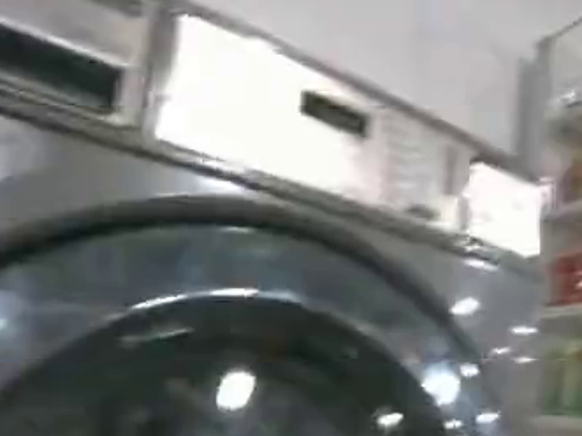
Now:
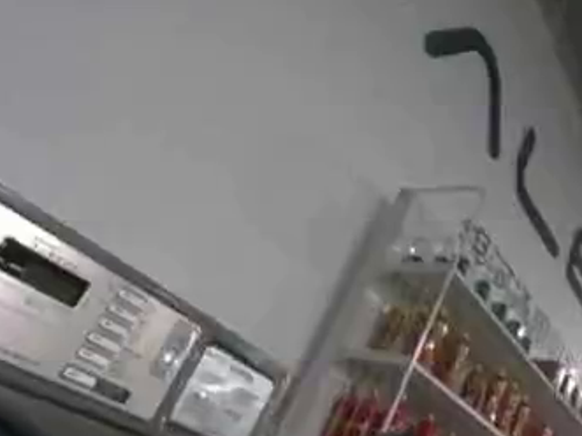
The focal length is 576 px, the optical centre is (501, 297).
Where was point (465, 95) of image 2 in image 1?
out of view
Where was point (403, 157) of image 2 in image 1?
[526, 8]
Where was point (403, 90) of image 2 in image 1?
out of view
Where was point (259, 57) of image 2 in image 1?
out of view
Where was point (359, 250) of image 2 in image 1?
[520, 116]
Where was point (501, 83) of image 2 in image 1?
out of view
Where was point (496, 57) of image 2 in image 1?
out of view
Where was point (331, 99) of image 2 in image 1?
out of view
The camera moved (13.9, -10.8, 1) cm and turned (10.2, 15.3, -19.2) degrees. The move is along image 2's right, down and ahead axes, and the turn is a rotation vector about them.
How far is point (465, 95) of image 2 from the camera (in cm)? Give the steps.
Same point in image 1: out of view, so can't triangulate
Depth by eye ≈ 191.9 cm
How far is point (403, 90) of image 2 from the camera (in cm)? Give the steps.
Same point in image 1: out of view, so can't triangulate
Depth by eye ≈ 169.6 cm
